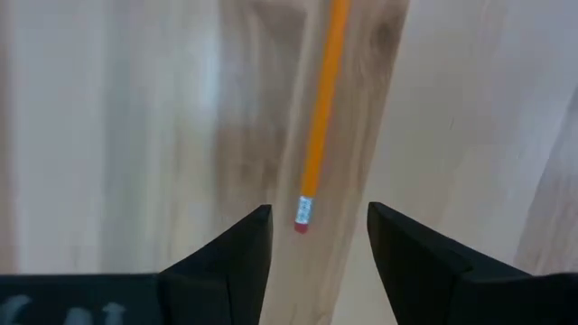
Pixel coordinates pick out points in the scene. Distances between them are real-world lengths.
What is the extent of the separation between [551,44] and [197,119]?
0.17 meters

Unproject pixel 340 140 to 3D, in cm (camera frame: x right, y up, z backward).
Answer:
(2.4, 1.2, -14.3)

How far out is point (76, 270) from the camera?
0.518 feet

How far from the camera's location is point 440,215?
0.15 meters

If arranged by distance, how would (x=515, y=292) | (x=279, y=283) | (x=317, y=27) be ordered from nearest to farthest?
1. (x=515, y=292)
2. (x=317, y=27)
3. (x=279, y=283)

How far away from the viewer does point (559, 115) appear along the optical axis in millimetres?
141

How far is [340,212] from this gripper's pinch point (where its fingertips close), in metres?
0.04

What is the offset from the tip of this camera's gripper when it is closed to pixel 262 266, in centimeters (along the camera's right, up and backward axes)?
(-1.9, -1.1, 2.4)

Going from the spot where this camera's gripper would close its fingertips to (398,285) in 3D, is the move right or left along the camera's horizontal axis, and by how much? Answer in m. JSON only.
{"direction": "right", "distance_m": 0.020}

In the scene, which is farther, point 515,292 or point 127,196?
point 127,196

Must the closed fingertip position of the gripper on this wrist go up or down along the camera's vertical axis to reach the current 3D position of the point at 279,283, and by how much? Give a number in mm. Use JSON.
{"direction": "down", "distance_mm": 46}

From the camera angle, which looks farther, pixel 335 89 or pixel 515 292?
pixel 335 89

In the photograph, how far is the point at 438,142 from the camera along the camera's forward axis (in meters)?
0.14

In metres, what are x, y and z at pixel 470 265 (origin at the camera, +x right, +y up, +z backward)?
(0.038, -0.021, -0.061)

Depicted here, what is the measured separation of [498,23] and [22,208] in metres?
0.25

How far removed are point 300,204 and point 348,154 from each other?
0.113ft

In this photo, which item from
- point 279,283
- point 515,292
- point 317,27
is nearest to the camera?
point 515,292

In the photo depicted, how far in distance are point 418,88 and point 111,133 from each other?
0.15 meters

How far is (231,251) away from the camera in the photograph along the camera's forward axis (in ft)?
0.23

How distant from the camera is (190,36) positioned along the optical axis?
0.13 metres

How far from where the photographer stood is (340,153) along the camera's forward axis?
0.14 metres

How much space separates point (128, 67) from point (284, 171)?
88mm

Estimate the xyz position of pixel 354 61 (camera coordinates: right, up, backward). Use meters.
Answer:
(0.029, 0.048, -0.135)

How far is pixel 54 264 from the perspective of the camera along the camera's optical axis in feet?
0.52

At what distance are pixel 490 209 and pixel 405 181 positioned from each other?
0.161 ft

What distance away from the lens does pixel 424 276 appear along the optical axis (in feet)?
0.23

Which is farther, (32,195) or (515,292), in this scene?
(32,195)
